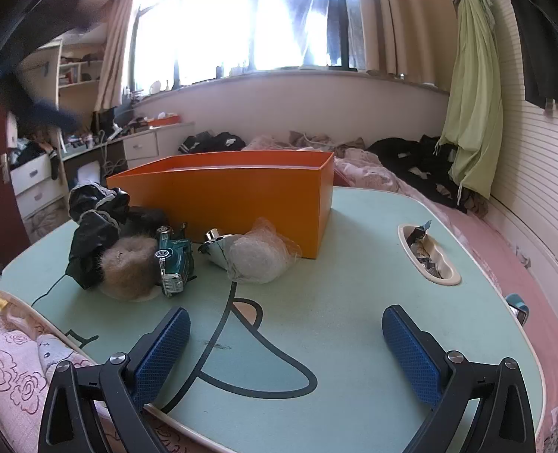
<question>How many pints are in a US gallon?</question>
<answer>There are 8 US pints in a US gallon.</answer>
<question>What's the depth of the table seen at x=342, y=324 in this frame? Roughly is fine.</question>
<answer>12 centimetres or so.</answer>
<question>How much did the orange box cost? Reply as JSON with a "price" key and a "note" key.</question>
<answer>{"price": null, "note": "can't tell the price from a photo"}</answer>
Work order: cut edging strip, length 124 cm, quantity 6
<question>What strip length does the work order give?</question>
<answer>124 cm</answer>
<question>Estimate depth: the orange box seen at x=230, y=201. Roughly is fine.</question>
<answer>The orange box seen at x=230, y=201 sits about 17 centimetres away.</answer>
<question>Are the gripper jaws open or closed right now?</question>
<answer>The gripper jaws are open, with a wide gap between them.</answer>
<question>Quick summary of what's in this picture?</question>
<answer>A gripper's view of a pale table with black line drawings on it, holding an orange box and a cluster of small items, in a cluttered room with a bright window.</answer>
